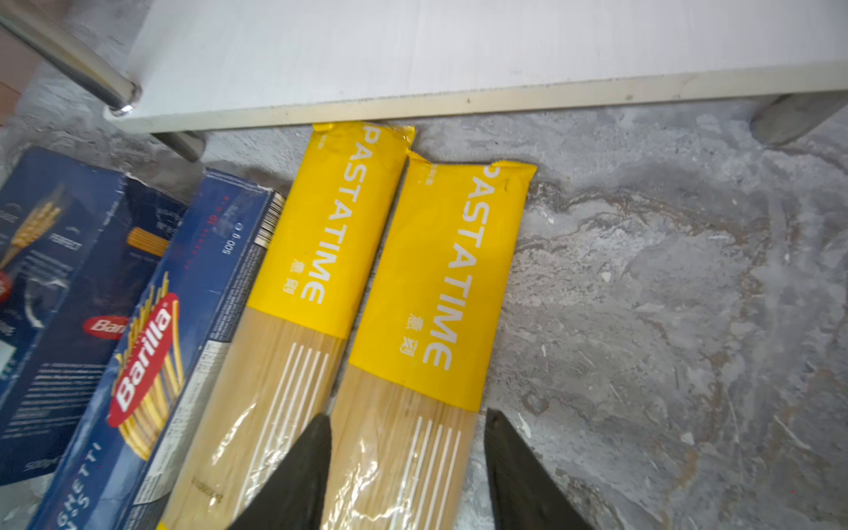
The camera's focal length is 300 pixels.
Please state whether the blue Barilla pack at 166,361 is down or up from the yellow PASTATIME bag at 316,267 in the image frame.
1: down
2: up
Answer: 1
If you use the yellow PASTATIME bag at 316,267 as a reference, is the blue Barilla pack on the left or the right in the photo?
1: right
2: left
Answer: 2
